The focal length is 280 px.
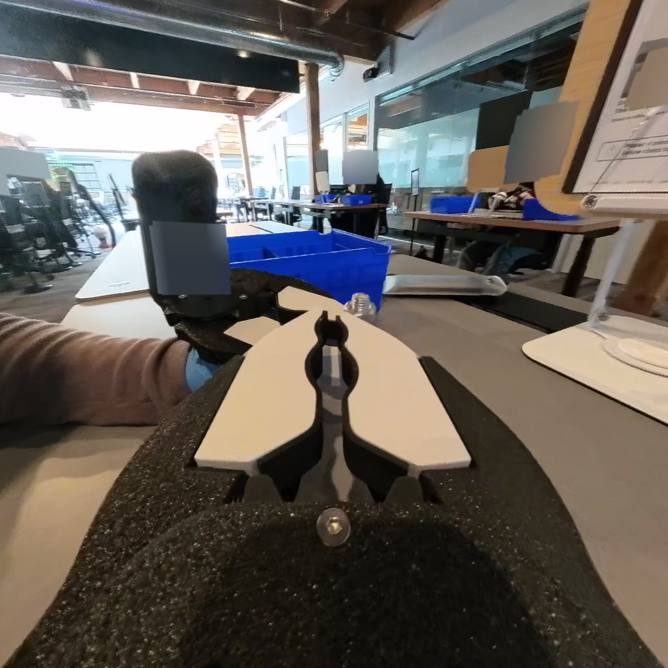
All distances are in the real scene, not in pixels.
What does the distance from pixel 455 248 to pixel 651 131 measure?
2721 mm

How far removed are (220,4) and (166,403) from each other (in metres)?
5.598

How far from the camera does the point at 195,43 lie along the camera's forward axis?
152.58 inches

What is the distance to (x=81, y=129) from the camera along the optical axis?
16.042ft

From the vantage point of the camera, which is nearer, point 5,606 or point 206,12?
point 5,606

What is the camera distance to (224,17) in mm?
3506

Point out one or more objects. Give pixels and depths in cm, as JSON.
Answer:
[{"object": "nut", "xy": [358, 306], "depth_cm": 14.6}]

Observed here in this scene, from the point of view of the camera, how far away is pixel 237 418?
7.3cm

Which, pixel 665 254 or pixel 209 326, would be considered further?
pixel 665 254

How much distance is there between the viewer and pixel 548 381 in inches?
11.05

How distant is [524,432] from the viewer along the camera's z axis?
22.3cm

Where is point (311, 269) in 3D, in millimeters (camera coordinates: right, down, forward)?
(-29, -83, 357)

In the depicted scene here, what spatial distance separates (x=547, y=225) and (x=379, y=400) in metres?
1.741

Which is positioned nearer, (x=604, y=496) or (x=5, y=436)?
(x=604, y=496)

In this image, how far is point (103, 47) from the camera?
3.531m

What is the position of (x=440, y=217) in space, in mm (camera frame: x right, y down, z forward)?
(721, -789, 1900)

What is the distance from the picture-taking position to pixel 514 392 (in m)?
0.266

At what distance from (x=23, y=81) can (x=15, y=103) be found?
37.3 cm
